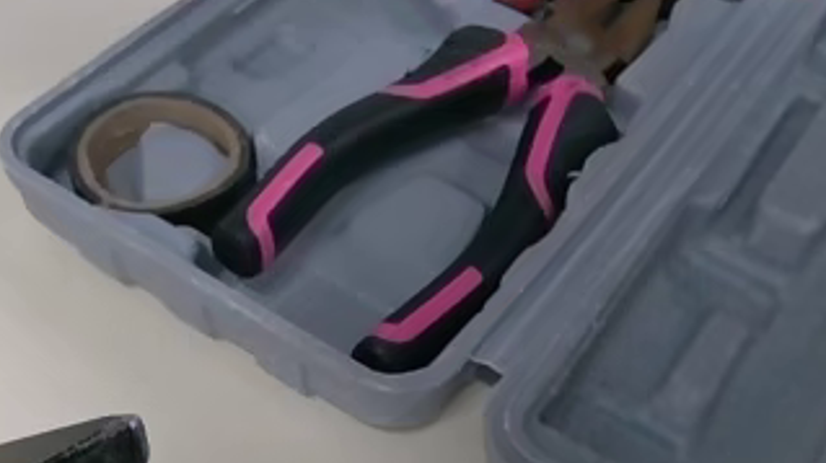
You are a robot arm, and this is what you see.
How wide does the tape roll measure? Around 4.2 cm
What's the range from the camera to the tape roll? Around 24.6 cm
